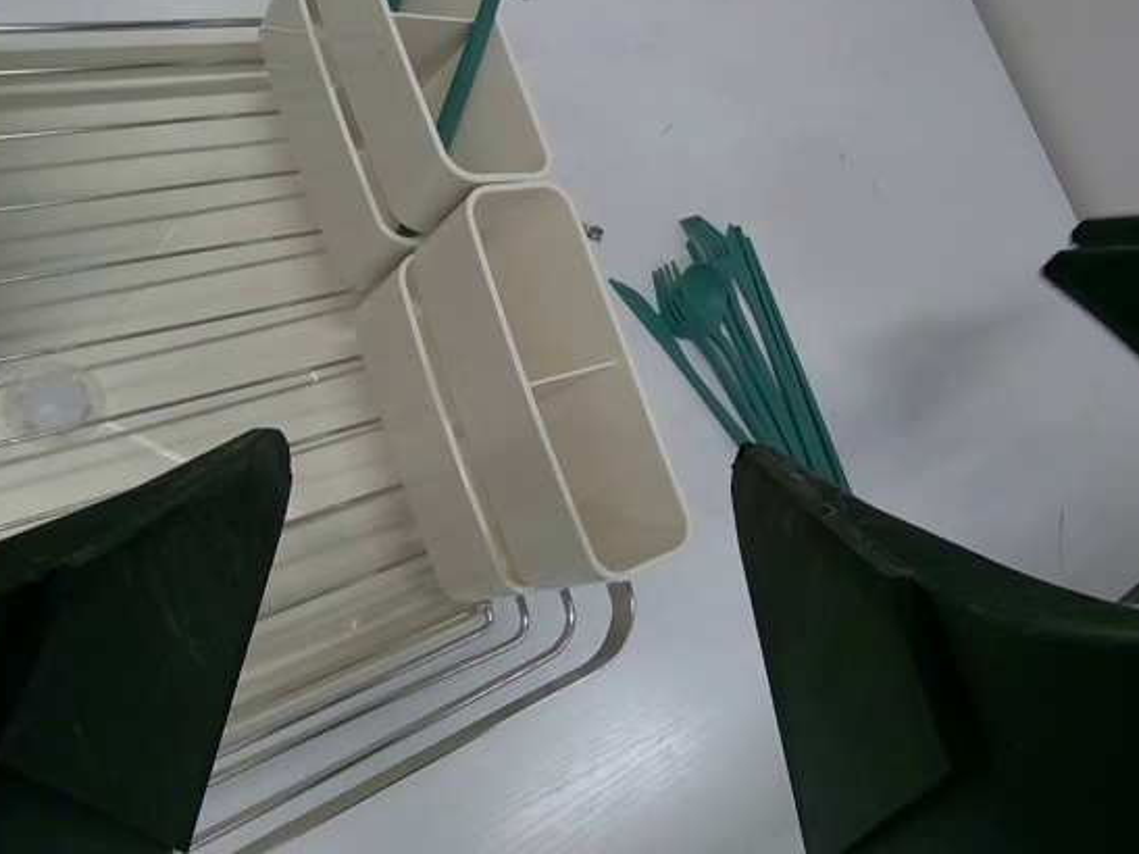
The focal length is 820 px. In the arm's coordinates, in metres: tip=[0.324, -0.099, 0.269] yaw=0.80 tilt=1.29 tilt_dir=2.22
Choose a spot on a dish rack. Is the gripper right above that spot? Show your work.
Dish rack: pixel (157, 303)
Where the gripper would land: (276, 581)
Offset right in the image: about -0.068 m
Offset up in the image: about 0.116 m
Image right, in the arm's axes = (cos(yaw), sin(yaw)) = (cos(0.80), sin(0.80)) = (0.697, 0.717)
Image up, in the arm's axes = (-sin(yaw), cos(yaw)) = (-0.717, 0.697)
Move = offset right * image right + offset up * image up = -0.068 * (0.697, 0.717) + 0.116 * (-0.717, 0.697) = (-0.131, 0.032) m
Target = tip + move = (0.324, -0.099) + (-0.131, 0.032) = (0.193, -0.067) m
Length of the move = sqrt((-0.131)^2 + 0.032^2) = 0.135 m
Lined up (within 0.02 m)? 0.135 >= 0.02, so no
